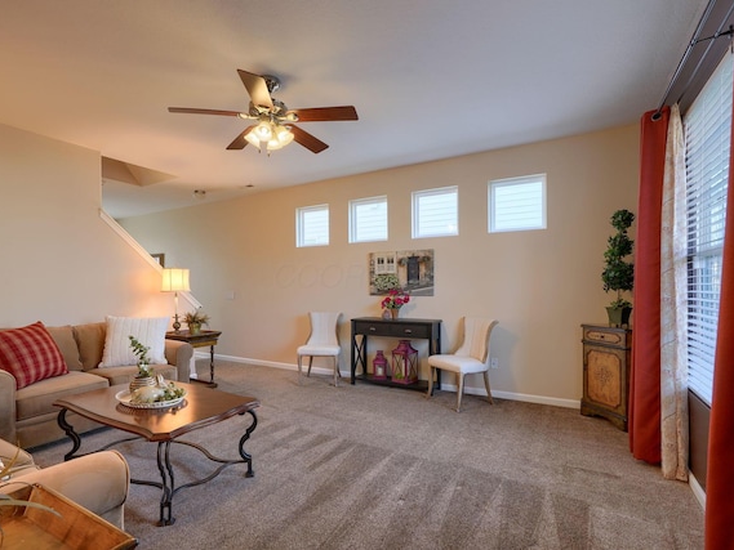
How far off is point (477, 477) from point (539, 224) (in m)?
2.66

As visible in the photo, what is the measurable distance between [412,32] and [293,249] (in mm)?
3859

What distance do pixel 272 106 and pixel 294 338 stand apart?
3.79m

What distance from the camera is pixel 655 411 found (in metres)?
2.67

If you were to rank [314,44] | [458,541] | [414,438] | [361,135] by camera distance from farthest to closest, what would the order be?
[361,135] → [414,438] → [314,44] → [458,541]

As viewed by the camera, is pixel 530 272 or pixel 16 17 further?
pixel 530 272

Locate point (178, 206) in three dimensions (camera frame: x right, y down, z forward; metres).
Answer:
(-3.36, -1.22, 6.87)

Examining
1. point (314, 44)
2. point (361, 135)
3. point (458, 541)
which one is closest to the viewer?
point (458, 541)

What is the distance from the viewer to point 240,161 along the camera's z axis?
14.8 ft

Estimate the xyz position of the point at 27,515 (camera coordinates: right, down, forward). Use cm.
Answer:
(-93, 66, 104)

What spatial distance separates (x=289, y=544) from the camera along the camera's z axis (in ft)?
6.14

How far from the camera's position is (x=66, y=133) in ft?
12.0

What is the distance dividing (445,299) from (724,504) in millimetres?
3438

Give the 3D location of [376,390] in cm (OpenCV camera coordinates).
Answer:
(10, 135, 454)

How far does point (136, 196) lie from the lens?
6141 mm

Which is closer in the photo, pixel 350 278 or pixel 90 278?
pixel 90 278

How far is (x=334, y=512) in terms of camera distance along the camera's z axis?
2.13 m

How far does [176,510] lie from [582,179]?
4.26 meters

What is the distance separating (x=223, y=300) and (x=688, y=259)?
590 centimetres

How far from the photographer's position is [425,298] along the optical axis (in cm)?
474

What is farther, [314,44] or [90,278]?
[90,278]

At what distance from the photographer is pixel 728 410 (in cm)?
118

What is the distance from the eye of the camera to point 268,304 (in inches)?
234
